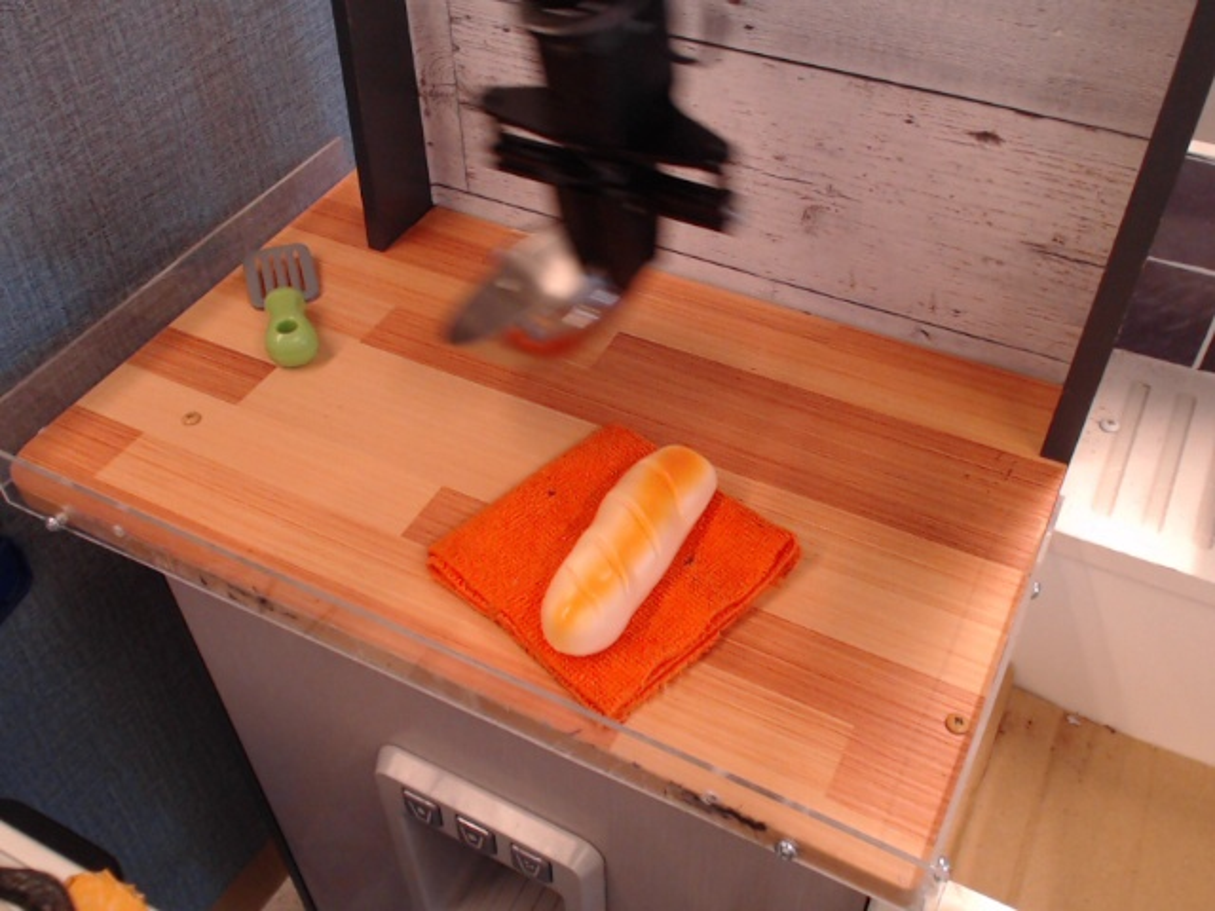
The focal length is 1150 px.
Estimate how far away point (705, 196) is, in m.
0.395
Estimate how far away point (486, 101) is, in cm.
41.8
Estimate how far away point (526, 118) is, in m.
0.407
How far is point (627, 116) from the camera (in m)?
0.385
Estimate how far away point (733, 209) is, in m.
0.396
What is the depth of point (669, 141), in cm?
38.8
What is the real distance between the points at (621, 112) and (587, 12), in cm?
3.7
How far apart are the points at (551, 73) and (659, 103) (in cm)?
4.2
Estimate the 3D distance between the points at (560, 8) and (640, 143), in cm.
5.3
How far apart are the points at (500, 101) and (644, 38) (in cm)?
6.5
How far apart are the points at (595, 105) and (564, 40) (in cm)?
2.8
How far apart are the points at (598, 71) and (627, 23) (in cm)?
1.8
